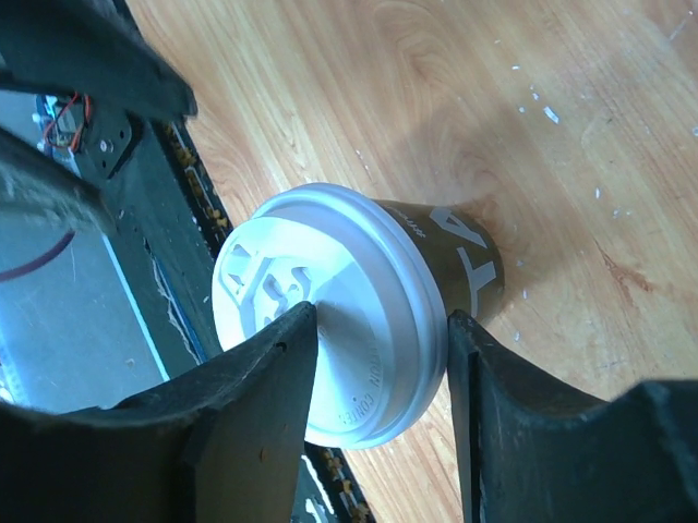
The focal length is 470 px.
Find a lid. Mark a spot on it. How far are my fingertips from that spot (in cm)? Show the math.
Where the fingertips would meet: pixel (381, 315), depth ~ 14.9 cm
Lid: pixel (316, 251), depth ~ 13.7 cm
Forward = object depth - fingertip depth = 13.7 - 14.9 = -1.2 cm
Right of the fingertips ~ -1.8 cm
Down from the fingertips ~ -2.0 cm
Total distance = sqrt(forward**2 + right**2 + down**2) = sqrt((-1.2)**2 + (-1.8)**2 + (-2.0)**2) = 2.9 cm
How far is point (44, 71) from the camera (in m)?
0.133
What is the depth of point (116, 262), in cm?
41.3
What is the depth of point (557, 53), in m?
0.192
